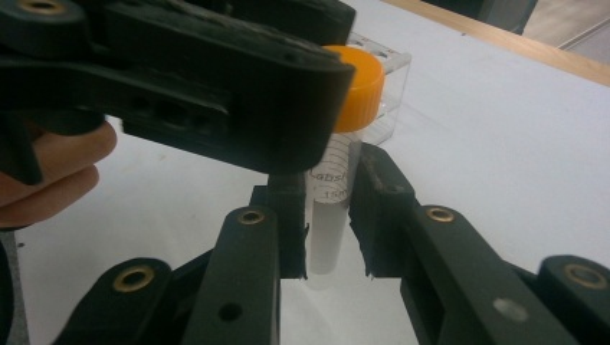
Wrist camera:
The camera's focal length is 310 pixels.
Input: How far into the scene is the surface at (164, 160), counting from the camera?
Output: about 25.1 cm
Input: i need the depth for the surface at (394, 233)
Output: about 7.7 cm
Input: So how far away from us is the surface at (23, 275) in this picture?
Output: about 18.6 cm
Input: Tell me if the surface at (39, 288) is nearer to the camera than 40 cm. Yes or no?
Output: yes
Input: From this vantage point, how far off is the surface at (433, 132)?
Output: about 27.0 cm
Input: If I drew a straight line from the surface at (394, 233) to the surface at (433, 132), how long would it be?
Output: about 21.8 cm
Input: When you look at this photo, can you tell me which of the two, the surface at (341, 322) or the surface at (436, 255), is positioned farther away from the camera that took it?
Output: the surface at (341, 322)
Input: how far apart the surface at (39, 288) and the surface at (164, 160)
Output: about 11.3 cm
